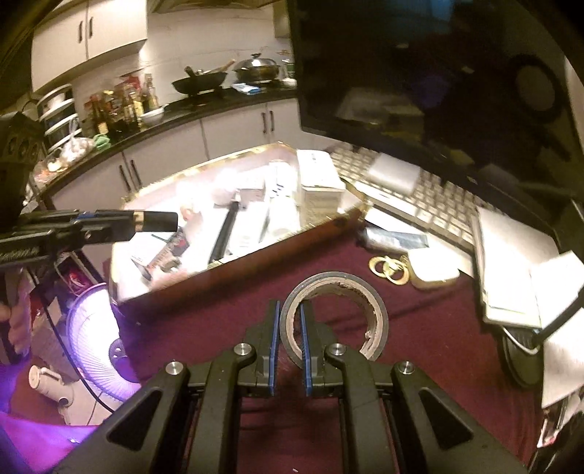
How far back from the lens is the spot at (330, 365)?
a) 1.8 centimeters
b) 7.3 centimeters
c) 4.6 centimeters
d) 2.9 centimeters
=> b
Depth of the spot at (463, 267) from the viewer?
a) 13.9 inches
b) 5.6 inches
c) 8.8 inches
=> c
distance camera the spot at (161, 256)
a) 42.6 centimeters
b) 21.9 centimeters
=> b
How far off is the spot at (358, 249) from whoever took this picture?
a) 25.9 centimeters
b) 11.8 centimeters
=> a
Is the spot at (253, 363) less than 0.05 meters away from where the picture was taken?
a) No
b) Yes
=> a
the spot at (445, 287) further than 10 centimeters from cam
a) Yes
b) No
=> a
